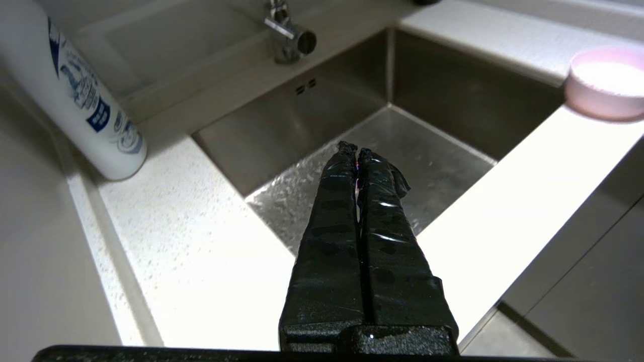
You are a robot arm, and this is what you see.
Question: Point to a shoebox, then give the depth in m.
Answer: I can't find the shoebox in this picture.

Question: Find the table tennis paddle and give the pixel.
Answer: The camera can't see the table tennis paddle from here.

Question: Find a white bottle and give the pixel.
Answer: (x=80, y=90)

